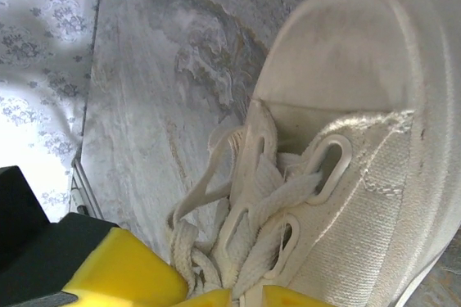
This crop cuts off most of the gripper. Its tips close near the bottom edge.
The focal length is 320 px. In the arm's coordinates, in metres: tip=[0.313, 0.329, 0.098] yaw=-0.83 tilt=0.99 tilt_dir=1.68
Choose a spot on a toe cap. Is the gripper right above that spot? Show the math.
Toe cap: at (366, 66)
Spot straight below the gripper: (296, 289)
Offset right in the image: about 0.028 m
Offset up in the image: about 0.068 m
Image right, in the arm's axes = (cos(yaw), sin(yaw)) = (cos(-0.83), sin(-0.83)) = (0.675, -0.738)
Image up, in the arm's axes = (-sin(yaw), cos(yaw)) = (0.738, 0.675)
Move = offset right * image right + offset up * image up = 0.028 * (0.675, -0.738) + 0.068 * (0.738, 0.675) = (0.069, 0.025) m
New position = tip + move = (0.313, 0.329) + (0.069, 0.025) = (0.382, 0.354) m
Distance to move = sqrt(0.069^2 + 0.025^2) = 0.073 m
Lined up (within 0.02 m)? 0.073 >= 0.02, so no
